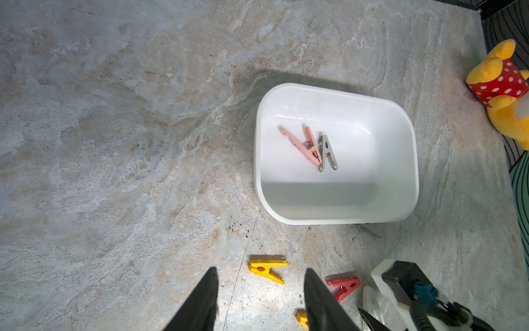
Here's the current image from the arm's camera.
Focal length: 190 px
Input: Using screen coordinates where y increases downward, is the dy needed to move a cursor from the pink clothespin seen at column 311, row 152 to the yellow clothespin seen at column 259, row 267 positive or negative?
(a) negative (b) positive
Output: b
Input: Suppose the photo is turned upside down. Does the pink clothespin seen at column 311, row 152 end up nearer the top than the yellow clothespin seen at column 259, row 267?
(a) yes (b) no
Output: b
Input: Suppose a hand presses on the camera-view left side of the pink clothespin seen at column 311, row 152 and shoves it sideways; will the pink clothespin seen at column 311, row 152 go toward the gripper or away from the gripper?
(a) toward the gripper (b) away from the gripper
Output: b
